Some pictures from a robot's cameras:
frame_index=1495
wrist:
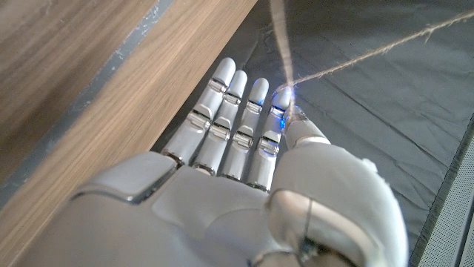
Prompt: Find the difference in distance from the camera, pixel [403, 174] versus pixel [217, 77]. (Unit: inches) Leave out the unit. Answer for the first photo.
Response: 16.0

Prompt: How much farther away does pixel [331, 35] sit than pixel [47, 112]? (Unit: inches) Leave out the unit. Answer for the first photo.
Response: 15.0

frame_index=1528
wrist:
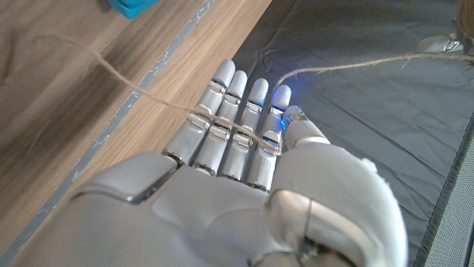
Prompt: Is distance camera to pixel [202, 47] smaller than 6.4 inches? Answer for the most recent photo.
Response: no

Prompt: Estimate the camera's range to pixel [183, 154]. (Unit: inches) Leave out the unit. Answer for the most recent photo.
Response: 3.7

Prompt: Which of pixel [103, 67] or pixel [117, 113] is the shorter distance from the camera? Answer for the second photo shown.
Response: pixel [103, 67]

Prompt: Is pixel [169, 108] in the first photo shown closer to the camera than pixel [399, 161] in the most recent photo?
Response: yes

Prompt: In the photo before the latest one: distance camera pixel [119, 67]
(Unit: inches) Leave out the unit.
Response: 7.9

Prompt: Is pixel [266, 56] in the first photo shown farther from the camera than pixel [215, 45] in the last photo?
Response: yes

